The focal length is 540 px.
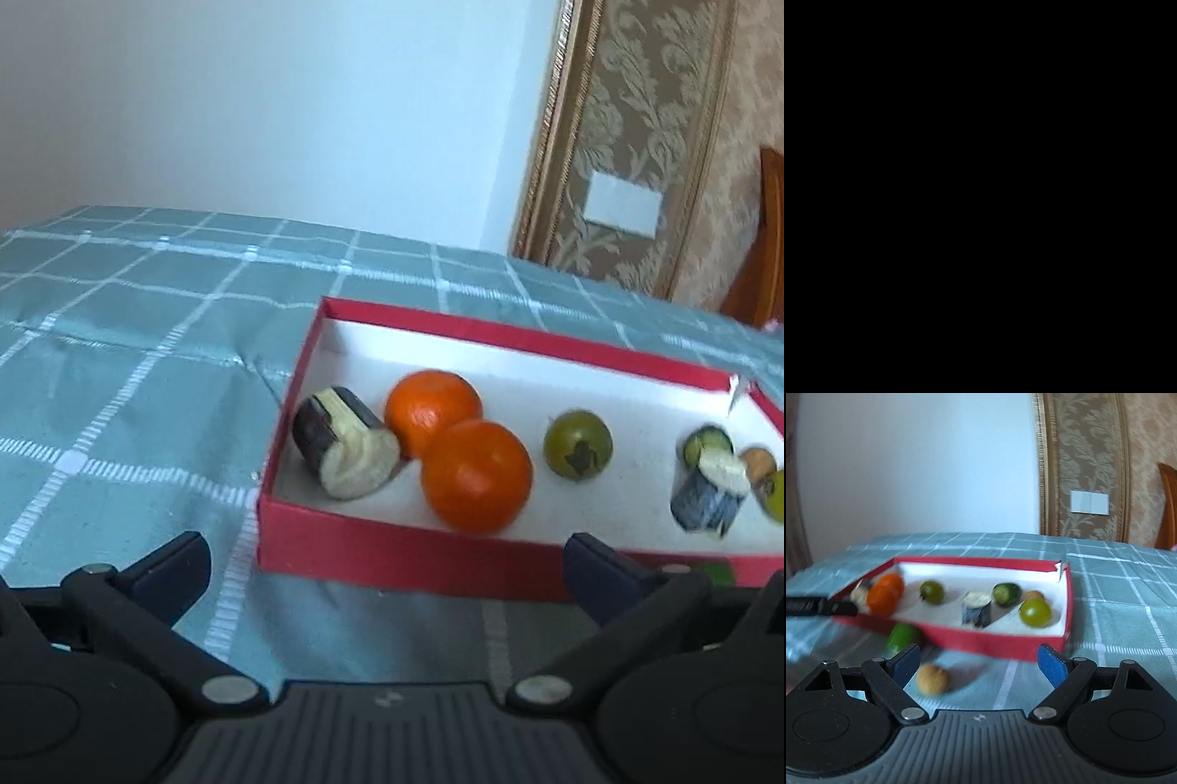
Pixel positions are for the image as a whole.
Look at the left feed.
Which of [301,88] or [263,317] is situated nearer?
[263,317]

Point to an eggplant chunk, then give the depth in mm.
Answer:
(342, 448), 199 mm

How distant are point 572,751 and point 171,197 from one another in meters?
0.88

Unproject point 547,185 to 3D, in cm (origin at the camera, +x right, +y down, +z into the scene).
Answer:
(25.2, -33.6, 79.9)

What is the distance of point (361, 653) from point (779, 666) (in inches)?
4.94

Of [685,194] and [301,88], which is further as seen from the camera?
[685,194]

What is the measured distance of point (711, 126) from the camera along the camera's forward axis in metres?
0.82

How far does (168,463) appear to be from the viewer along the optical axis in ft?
0.69

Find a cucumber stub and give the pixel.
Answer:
(706,444)

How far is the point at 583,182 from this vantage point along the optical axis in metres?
0.82

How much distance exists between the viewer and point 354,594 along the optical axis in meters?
0.17

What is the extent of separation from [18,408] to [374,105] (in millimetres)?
730

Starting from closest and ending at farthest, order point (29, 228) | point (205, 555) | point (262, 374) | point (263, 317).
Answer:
point (205, 555) → point (262, 374) → point (263, 317) → point (29, 228)

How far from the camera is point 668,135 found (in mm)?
810

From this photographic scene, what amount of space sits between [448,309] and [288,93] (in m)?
0.53

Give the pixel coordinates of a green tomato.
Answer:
(579,444)

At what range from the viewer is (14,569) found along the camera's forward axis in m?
0.14

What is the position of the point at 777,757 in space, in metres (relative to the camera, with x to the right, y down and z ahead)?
(0.043, 0.040, 0.037)

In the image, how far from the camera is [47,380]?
24.5 cm

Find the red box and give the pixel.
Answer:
[403,551]

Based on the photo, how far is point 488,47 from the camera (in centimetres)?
74.9
